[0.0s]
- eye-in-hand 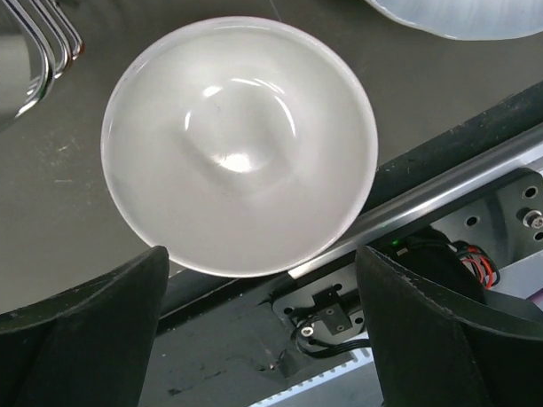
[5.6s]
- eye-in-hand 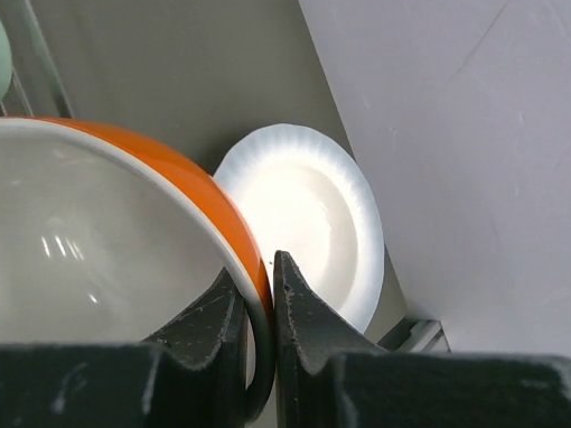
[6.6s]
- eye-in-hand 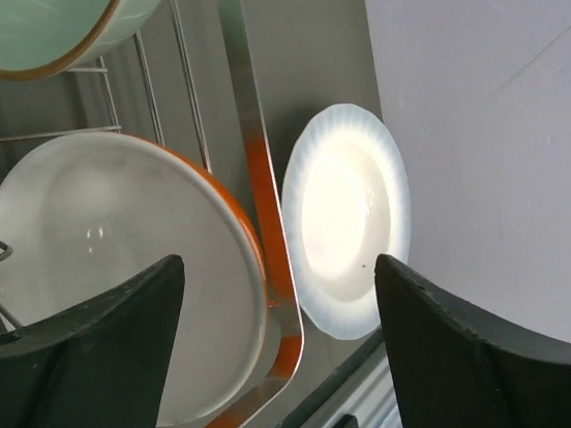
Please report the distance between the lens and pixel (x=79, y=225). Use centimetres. 17.7 cm
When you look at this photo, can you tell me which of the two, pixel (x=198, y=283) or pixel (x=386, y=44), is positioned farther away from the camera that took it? Pixel (x=386, y=44)
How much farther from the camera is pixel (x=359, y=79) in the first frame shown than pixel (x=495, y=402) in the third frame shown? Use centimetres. 12.4 cm
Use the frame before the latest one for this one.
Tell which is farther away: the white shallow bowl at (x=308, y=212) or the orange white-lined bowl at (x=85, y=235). The white shallow bowl
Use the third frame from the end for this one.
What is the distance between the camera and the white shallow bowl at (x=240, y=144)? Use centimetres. 19.1 cm
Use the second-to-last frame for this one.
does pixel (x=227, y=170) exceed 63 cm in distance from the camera No
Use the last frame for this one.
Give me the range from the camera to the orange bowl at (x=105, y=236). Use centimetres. 18.0 cm
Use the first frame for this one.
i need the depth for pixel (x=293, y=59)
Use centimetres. 15.3 cm
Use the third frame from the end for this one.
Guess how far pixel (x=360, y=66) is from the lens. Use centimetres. 18.7 cm
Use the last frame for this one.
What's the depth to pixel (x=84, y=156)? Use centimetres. 15.3 cm
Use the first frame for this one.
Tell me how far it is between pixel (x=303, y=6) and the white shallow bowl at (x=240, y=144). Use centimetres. 7.6 cm
